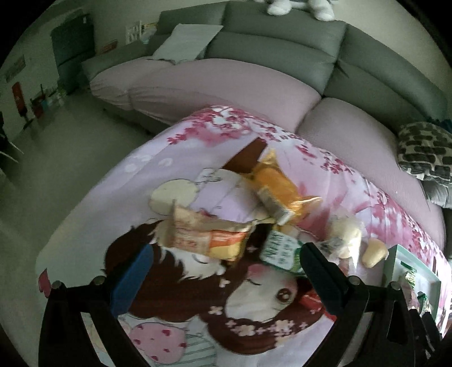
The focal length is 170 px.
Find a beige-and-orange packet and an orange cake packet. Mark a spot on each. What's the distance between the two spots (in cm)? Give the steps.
Beige-and-orange packet: pixel (206, 232), depth ≈ 17.1 cm
Orange cake packet: pixel (275, 180), depth ≈ 20.7 cm
Offset across the image ≈ 9.8 cm
Depth offset = 20.7 - 17.1 = 3.6 cm
Total distance = sqrt(offset across the image^2 + depth offset^2) = sqrt(9.8^2 + 3.6^2) = 10.4 cm
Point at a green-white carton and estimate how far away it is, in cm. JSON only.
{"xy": [279, 249], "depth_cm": 19.1}
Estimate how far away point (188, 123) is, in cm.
33.0
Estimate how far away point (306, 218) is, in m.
0.238
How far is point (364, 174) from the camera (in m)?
0.322
